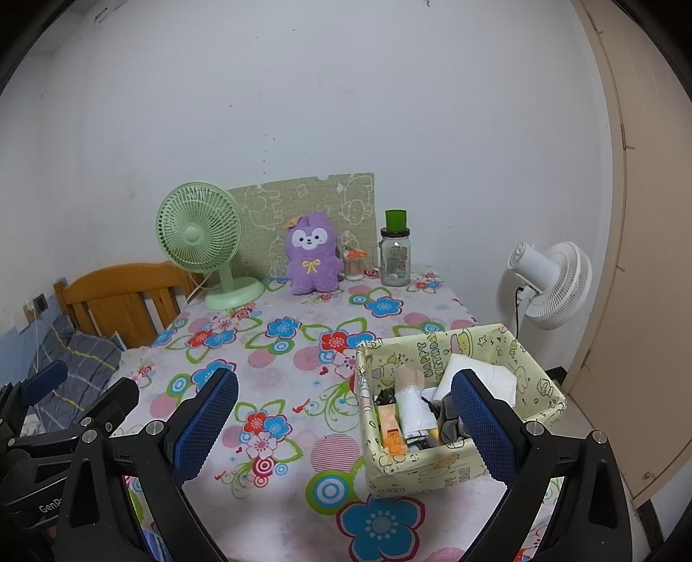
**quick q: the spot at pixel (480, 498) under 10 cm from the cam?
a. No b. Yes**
a.

